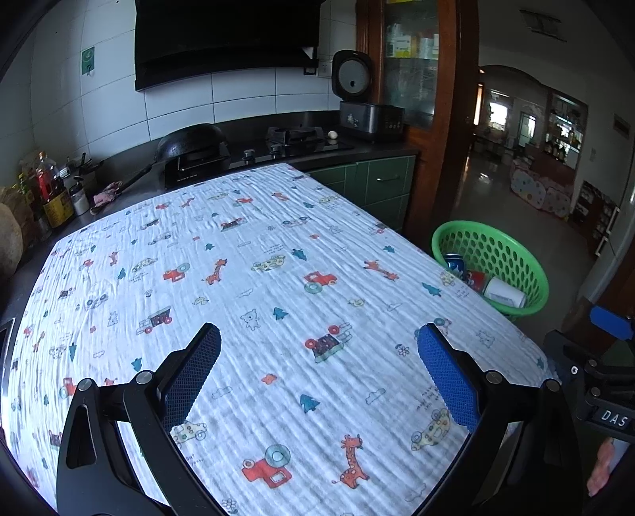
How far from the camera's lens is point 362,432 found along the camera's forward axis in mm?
165

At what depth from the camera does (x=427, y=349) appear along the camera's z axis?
0.099 metres

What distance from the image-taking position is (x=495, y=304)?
287mm

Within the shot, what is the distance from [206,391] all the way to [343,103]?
1251 mm

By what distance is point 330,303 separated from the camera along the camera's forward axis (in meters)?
0.281

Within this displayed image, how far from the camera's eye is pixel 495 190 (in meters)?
2.859

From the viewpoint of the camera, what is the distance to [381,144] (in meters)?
1.030

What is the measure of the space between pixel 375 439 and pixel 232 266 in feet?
0.908

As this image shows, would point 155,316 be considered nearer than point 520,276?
Yes

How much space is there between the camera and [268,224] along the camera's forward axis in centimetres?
41.9

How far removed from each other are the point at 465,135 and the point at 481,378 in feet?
4.492

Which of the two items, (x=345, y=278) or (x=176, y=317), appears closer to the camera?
(x=176, y=317)

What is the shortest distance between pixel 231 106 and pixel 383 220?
951mm

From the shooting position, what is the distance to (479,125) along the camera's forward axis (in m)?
4.366

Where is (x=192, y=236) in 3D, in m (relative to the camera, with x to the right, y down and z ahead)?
(-0.224, -0.035, 0.390)

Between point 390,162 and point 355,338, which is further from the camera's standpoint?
point 390,162

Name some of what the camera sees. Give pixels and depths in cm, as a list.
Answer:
- gas hob (293,134): 93.6 cm
- basket (516,254): 42.4 cm
- cartoon-print cloth (277,237): 38.5 cm
- wok (190,139): 72.5 cm
- rice cooker (368,115): 96.8 cm

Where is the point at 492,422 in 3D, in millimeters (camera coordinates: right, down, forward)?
(48, 46, 43)
